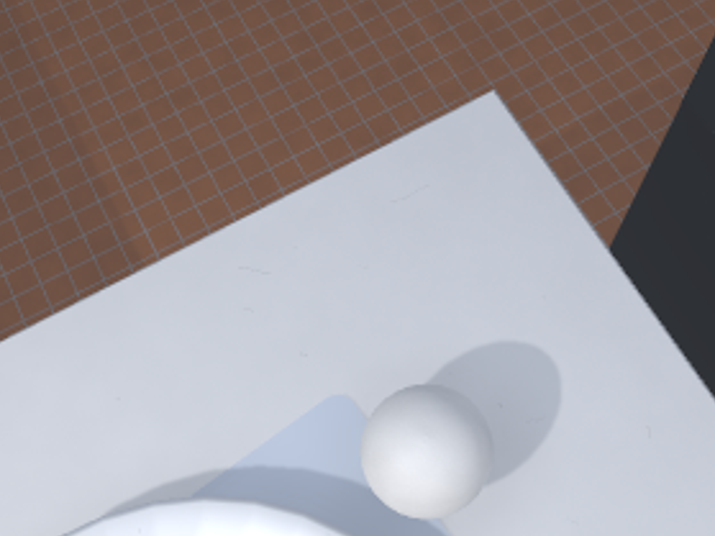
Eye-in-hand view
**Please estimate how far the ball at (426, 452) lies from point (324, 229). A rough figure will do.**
155 millimeters.

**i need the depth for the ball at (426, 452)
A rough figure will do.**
307 millimeters.

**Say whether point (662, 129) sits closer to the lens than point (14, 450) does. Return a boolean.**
False

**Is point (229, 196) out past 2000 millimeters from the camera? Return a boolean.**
False

